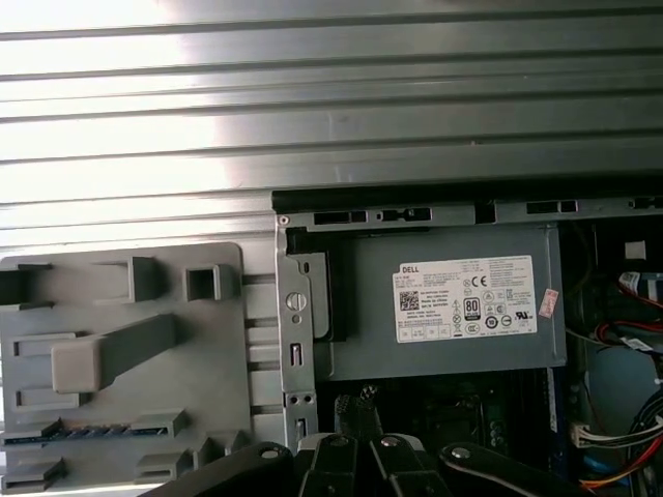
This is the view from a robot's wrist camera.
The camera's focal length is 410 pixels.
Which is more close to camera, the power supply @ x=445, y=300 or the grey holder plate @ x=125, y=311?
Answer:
The power supply.
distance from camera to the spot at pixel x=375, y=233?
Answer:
219 millimeters.
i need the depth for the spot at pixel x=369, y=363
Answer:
220 millimeters.
